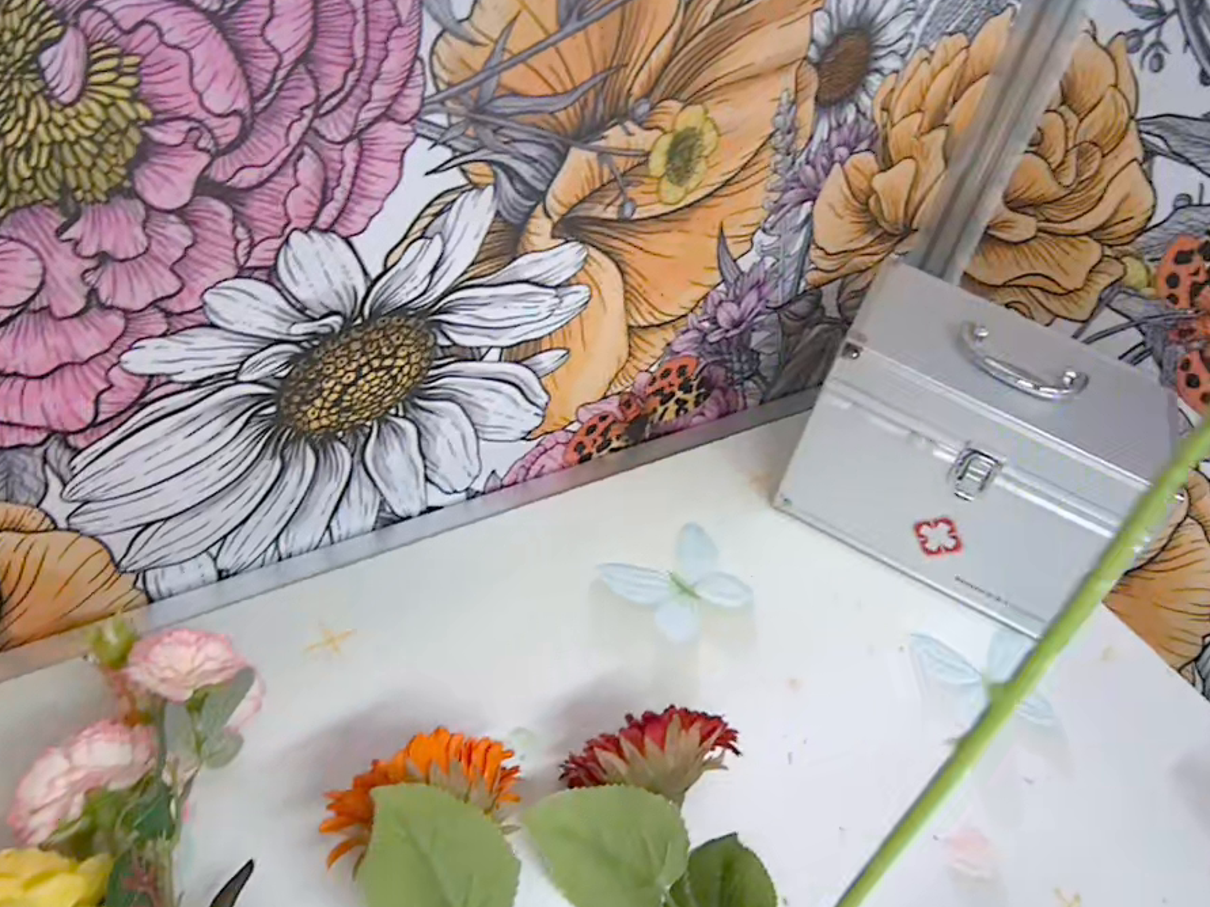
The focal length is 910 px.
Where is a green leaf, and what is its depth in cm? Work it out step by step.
Location: (607, 834)
Endpoints: (553, 881), (680, 817)
Apparent size = √((680 − 553)² + (881 − 817)²) = 142 px
Physical size ≈ 7.8 cm
Depth = focal length × physical size / apparent size = 910 × 7.8 / 142 = 50.0 cm
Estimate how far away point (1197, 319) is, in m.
0.724
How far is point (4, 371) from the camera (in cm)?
44.5
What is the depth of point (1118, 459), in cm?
64.1
